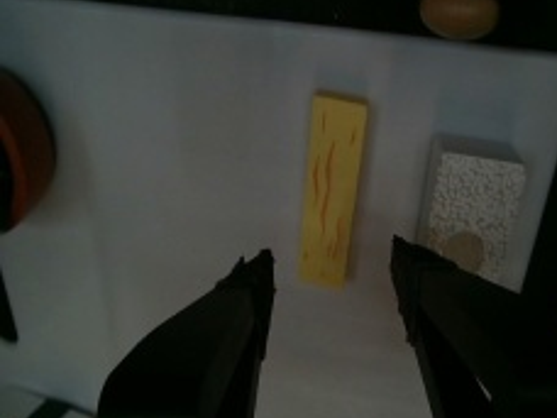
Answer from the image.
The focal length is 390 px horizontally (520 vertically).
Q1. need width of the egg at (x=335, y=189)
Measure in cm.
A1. Roughly 2.6 cm.

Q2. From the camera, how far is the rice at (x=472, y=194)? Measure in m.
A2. Somewhere near 0.170 m.

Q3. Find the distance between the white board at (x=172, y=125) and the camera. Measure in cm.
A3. I'd estimate 20.7 cm.

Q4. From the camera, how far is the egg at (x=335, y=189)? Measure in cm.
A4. That's 19.3 cm.

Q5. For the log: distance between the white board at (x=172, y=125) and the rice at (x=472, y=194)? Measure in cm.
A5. Looks like 15.5 cm.

